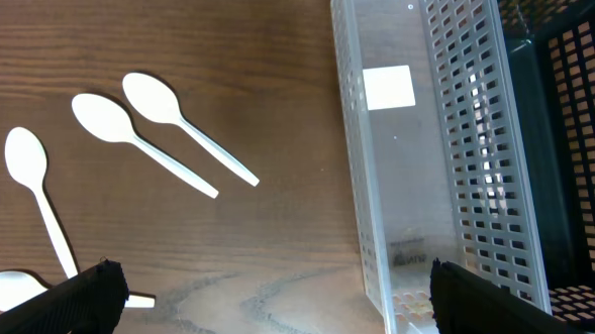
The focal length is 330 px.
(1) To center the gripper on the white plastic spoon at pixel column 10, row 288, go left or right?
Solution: Left, no doubt.
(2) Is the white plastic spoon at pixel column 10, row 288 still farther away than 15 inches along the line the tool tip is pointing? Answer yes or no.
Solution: no
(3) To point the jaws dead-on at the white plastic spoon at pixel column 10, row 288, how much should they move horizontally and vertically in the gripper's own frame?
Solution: It's 10.0 inches to the left and 6.8 inches down.
